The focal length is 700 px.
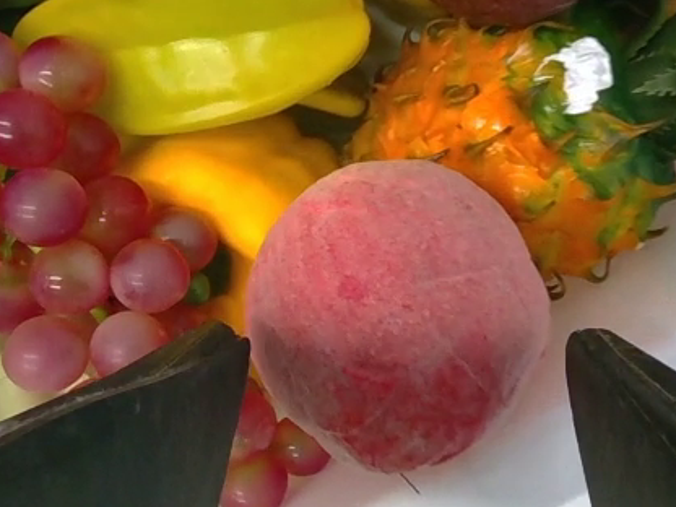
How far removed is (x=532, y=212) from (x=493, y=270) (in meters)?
0.05

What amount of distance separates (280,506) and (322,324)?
71 millimetres

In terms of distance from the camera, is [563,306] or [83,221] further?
[563,306]

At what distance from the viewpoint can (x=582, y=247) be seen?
19.9 cm

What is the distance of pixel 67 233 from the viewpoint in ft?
0.54

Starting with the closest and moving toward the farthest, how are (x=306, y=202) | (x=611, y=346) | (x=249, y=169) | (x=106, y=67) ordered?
(x=611, y=346) → (x=306, y=202) → (x=106, y=67) → (x=249, y=169)

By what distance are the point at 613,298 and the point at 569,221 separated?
2.7 centimetres

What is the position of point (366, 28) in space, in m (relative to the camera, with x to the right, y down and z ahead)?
(0.008, -0.058, 0.180)

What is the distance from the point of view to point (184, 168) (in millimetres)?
193

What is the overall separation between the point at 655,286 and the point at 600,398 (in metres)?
0.08

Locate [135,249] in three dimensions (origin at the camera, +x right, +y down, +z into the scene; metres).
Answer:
(-0.047, -0.001, 0.171)

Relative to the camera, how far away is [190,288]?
0.19 m

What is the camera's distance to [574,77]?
0.605 ft

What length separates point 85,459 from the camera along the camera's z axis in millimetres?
82

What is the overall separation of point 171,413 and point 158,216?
8.7 centimetres

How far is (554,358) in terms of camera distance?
0.17m

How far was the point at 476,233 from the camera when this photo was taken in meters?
0.15

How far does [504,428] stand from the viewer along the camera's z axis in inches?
6.19

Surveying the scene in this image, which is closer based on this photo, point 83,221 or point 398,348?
point 398,348

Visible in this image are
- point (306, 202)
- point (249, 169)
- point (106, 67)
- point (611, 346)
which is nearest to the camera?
point (611, 346)

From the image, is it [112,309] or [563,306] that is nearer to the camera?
[112,309]

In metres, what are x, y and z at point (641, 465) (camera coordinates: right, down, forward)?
(0.044, 0.031, 0.097)

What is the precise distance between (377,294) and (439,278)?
0.51 inches
